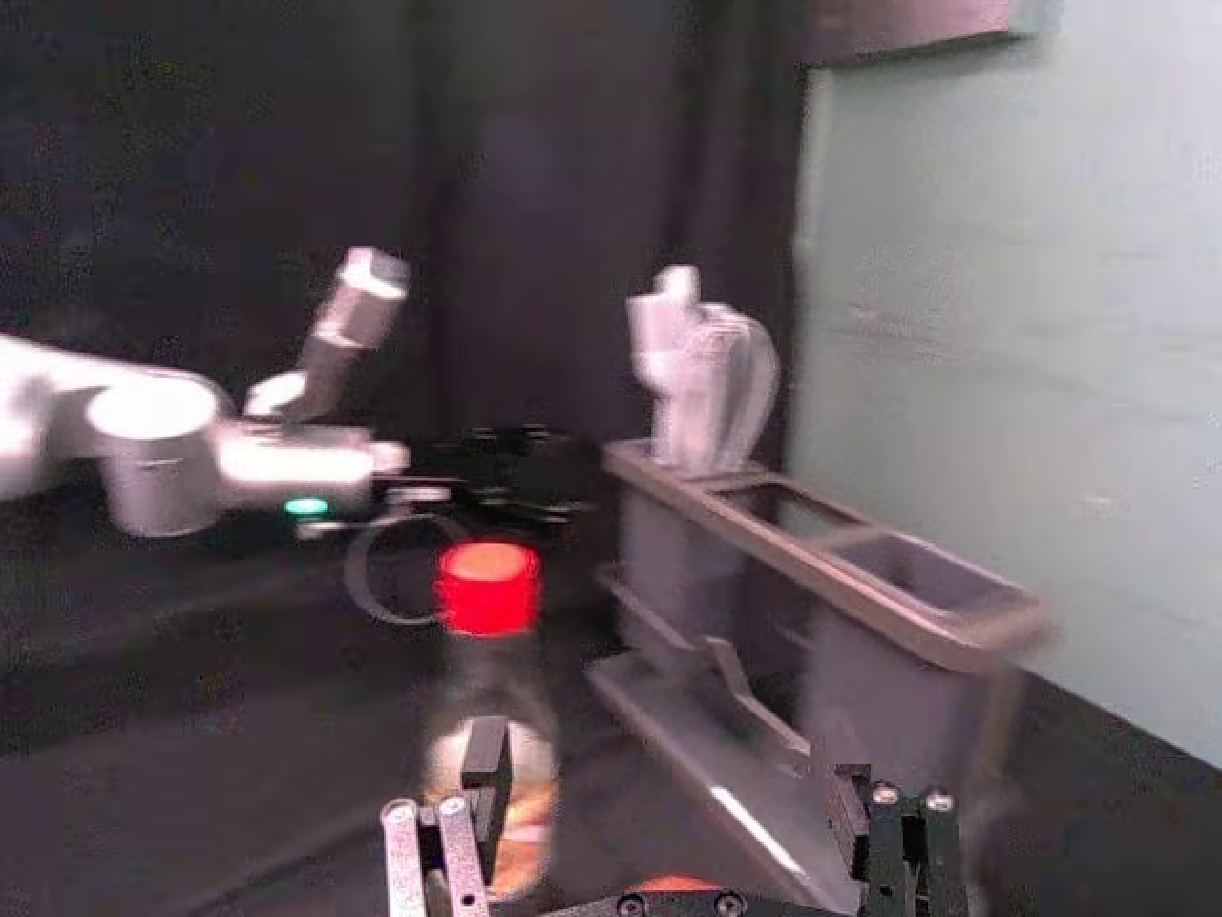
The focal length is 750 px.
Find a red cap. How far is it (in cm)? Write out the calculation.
Location: (489, 577)
Opposite edges: (438, 589), (537, 589)
Apparent span = 537 - 438 = 99 px
Real span: about 3.4 cm
Distance from the camera = focal length * real span / apparent span = 750 * 3.4 / 99 = 25.8 cm
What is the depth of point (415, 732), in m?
0.43
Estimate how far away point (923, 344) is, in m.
0.89
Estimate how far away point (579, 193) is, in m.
0.93
